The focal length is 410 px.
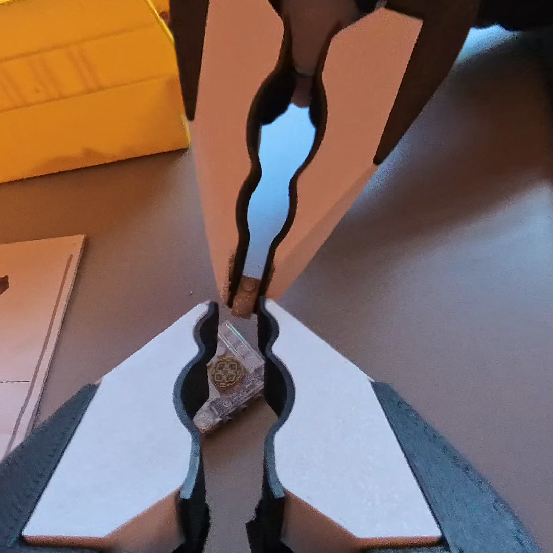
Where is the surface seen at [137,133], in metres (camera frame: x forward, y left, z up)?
(0.273, 0.090, 0.088)

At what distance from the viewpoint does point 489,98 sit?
0.274 m

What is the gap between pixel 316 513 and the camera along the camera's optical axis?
0.062 m

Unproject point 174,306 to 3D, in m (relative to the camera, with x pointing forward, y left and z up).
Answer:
(0.213, 0.054, -0.017)

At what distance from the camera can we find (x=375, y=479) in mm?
70

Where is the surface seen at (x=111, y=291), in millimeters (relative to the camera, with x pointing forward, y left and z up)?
(225, 93, -10)

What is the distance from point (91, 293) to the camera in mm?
227

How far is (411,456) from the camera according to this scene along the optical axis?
75 millimetres

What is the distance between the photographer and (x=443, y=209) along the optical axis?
229 mm

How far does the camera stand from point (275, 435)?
0.078 metres

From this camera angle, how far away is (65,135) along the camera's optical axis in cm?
26.8

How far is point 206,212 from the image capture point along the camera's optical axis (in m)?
0.149
